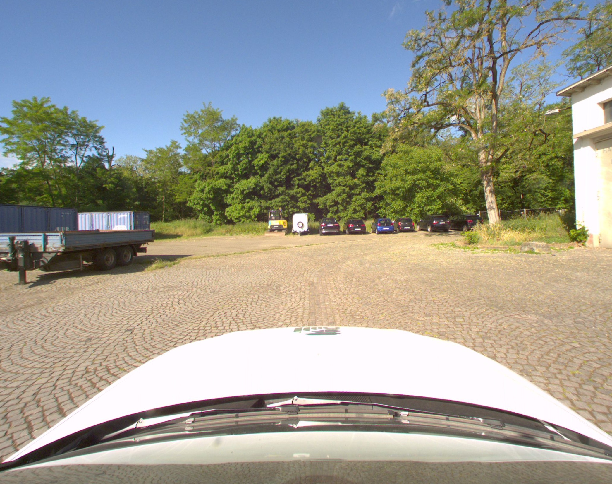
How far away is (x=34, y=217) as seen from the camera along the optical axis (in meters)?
16.1

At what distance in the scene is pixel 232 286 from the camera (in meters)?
6.97

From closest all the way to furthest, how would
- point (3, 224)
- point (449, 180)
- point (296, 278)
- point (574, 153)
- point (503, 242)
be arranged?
1. point (296, 278)
2. point (574, 153)
3. point (503, 242)
4. point (3, 224)
5. point (449, 180)

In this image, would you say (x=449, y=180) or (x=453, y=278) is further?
(x=449, y=180)

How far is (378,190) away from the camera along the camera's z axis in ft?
118

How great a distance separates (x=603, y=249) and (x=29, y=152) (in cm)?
4775

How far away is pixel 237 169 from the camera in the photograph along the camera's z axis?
126 ft

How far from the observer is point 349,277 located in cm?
739

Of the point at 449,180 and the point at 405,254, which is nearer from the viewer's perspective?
the point at 405,254

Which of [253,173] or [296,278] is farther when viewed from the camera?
[253,173]

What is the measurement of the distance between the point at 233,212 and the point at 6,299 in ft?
117

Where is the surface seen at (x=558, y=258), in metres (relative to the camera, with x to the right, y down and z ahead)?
(7.23, 0.44, 8.01)

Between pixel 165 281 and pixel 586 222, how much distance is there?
1374 centimetres

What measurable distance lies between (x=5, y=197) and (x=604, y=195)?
81259 mm

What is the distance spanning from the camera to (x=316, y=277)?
303 inches

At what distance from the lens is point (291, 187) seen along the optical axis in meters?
41.4

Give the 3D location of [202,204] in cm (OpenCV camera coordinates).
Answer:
(-1402, -504, 3841)

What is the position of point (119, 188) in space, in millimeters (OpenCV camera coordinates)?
(-24768, -7106, 37863)

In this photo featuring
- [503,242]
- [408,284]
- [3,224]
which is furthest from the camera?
[3,224]

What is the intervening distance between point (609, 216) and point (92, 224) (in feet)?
105

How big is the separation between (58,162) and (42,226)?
71.7 feet

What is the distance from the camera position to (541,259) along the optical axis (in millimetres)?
7957

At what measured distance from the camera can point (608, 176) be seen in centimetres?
884
